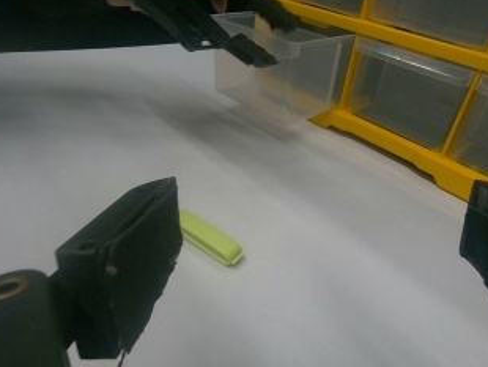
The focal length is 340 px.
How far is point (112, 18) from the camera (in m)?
0.539
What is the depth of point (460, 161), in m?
0.311
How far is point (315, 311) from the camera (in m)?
0.194
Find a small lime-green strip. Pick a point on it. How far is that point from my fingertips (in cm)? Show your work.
Where the fingertips would meet: pixel (313, 197), depth ≈ 11.2 cm
Small lime-green strip: pixel (202, 233), depth ≈ 21.7 cm
Ahead = object depth − fingertip depth = 21.7 − 11.2 = 10.5 cm
Right of the fingertips ≈ -6.2 cm
Down from the fingertips ≈ 2.9 cm
Total distance = √(ahead² + right² + down²) = √(10.5² + (-6.2)² + 2.9²) = 12.5 cm
